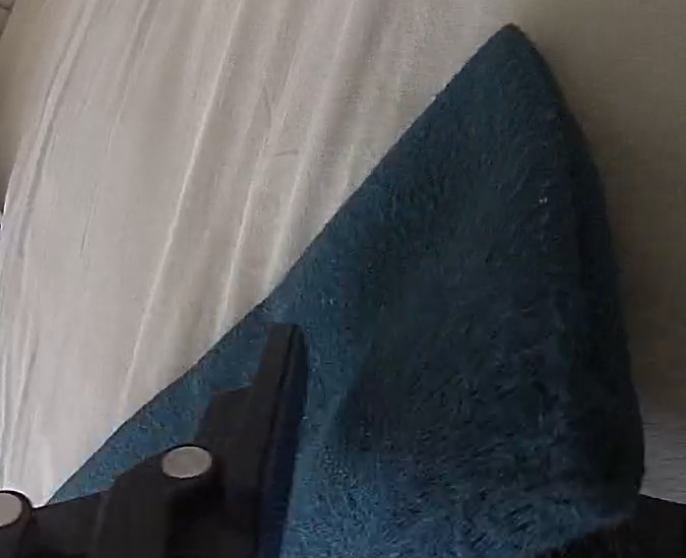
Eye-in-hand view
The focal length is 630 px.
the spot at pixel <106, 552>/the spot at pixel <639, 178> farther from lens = spot at pixel <639, 178>
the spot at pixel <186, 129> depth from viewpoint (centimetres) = 31.0
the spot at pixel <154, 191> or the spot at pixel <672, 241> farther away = spot at pixel <154, 191>
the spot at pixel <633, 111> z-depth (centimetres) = 13.5
